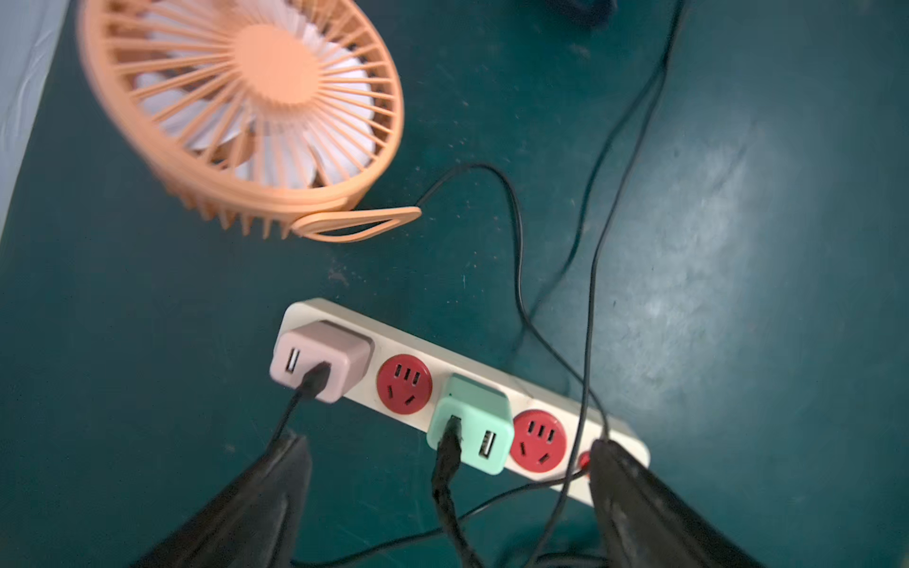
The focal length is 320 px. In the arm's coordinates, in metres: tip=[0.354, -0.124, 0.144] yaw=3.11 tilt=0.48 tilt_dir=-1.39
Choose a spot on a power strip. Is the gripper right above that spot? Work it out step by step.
Power strip: at (405, 384)
Where the gripper would land: (470, 349)
Gap right in the picture ~ -0.042 m
Gap up in the picture ~ -0.014 m
Picture right, in the arm's axes = (cos(yaw), sin(yaw)) = (cos(3.11), sin(3.11)) = (-1.000, 0.032)
Picture up, in the arm's axes = (-sin(yaw), cos(yaw)) = (-0.032, -1.000)
Move = gap right * picture right + gap up * picture up = -0.042 * (-1.000, 0.032) + (-0.014) * (-0.032, -1.000) = (0.042, 0.013) m
New position = tip + move = (0.354, -0.124) + (0.042, 0.013) = (0.396, -0.111) m
Length of the move = sqrt(0.042**2 + 0.013**2) = 0.044 m
Lined up (within 0.02 m)? 0.044 >= 0.02, so no
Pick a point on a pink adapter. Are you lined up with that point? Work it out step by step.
Pink adapter: at (316, 356)
Where the gripper would land: (470, 349)
Gap right in the picture ~ -0.075 m
Gap up in the picture ~ 0.012 m (as if seen from straight overhead; perspective puts the point's pixel below the landing spot)
Picture right, in the arm's axes = (cos(yaw), sin(yaw)) = (cos(3.11), sin(3.11)) = (-1.000, 0.032)
Picture up, in the arm's axes = (-sin(yaw), cos(yaw)) = (-0.032, -1.000)
Move = gap right * picture right + gap up * picture up = -0.075 * (-1.000, 0.032) + 0.012 * (-0.032, -1.000) = (0.075, -0.014) m
New position = tip + move = (0.354, -0.124) + (0.075, -0.014) = (0.429, -0.138) m
Length of the move = sqrt(0.075**2 + (-0.014)**2) = 0.076 m
Lined up (within 0.02 m)? 0.076 >= 0.02, so no
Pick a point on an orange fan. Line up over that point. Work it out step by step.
Orange fan: at (276, 73)
Where the gripper would land: (470, 349)
Gap right in the picture ~ -0.085 m
Gap up in the picture ~ 0.137 m
Picture right, in the arm's axes = (cos(yaw), sin(yaw)) = (cos(3.11), sin(3.11)) = (-1.000, 0.032)
Picture up, in the arm's axes = (-sin(yaw), cos(yaw)) = (-0.032, -1.000)
Move = gap right * picture right + gap up * picture up = -0.085 * (-1.000, 0.032) + 0.137 * (-0.032, -1.000) = (0.081, -0.140) m
New position = tip + move = (0.354, -0.124) + (0.081, -0.140) = (0.435, -0.264) m
Length of the move = sqrt(0.081**2 + (-0.140)**2) = 0.162 m
Lined up before moving (within 0.02 m)? 0.162 >= 0.02, so no
